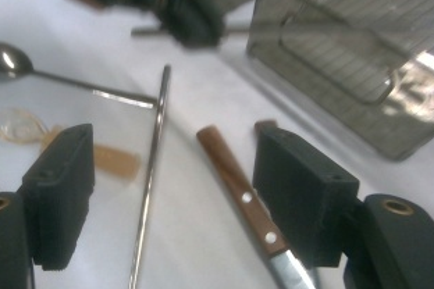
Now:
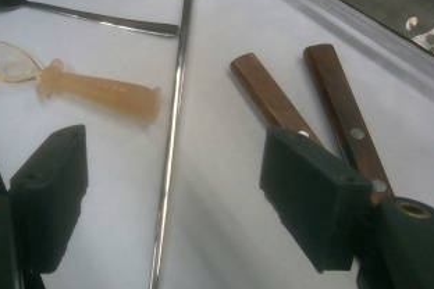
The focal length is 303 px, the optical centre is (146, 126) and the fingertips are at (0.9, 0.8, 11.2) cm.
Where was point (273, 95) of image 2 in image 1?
[228, 158]
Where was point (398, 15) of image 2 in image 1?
[328, 96]
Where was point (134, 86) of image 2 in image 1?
[118, 150]
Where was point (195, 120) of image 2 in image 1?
[166, 179]
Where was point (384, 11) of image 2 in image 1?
[318, 92]
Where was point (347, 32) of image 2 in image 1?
[290, 108]
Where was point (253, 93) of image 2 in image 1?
[212, 159]
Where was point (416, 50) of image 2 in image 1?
[341, 126]
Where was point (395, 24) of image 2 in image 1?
[327, 103]
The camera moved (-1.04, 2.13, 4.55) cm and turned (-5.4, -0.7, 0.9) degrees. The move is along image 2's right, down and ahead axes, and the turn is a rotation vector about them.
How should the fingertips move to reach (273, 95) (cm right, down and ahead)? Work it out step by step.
Same point in image 1: (228, 158)
Lens distortion: small
Corrected for the turn = (228, 158) rotated by (5.4, 0.7, -0.9) degrees = (232, 128)
Shift in x = 232 − 273 = -41 px
Pixels from centre = 232 − 146 = 86 px
Depth = (focal length × move right − pixels from centre × move ahead) ÷ shift = (303 × (-1.04) − 86 × 4.55) ÷ (-41) = (-315.12 − 391.3) ÷ (-41) = -706.42 ÷ (-41) = 17.2 cm
Right of the camera = (x − centre x) × depth ÷ focal length = (273 − 146) × 17.2 ÷ 303 = 7.2 cm
Down from the camera = (y − centre y) × depth ÷ focal length = (95 − 126) × 17.2 ÷ 303 = -1.8 cm
Offset = (right, down, depth) − fingertips = (7.2, -1.8, 17.2) − (0.9, 0.8, 11.2) = (6.3, -2.6, 6.0) cm
Would the fingertips close on that exact spot? no
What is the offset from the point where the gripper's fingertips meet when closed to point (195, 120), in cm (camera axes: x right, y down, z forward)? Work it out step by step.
Same point in image 1: (166, 179)
Lens distortion: small
Corrected for the turn = (166, 179) rotated by (5.4, 0.7, -0.9) degrees = (170, 150)
Shift in y = 150 − 120 = 30 px
Pixels from centre = 150 − 126 = 24 px
Depth = (focal length × move down − pixels from centre × move ahead) ÷ shift = (303 × 2.13 − 24 × 4.55) ÷ 30 = (645.39 − 109.2) ÷ 30 = 536.19 ÷ 30 = 17.9 cm
Right of the camera = (x − centre x) × depth ÷ focal length = (195 − 146) × 17.9 ÷ 303 = 2.9 cm
Down from the camera = (y − centre y) × depth ÷ focal length = (120 − 126) × 17.9 ÷ 303 = -0.4 cm
Offset = (right, down, depth) − fingertips = (2.9, -0.4, 17.9) − (0.9, 0.8, 11.2) = (2.0, -1.2, 6.7) cm
Would the fingertips close on that exact spot? no
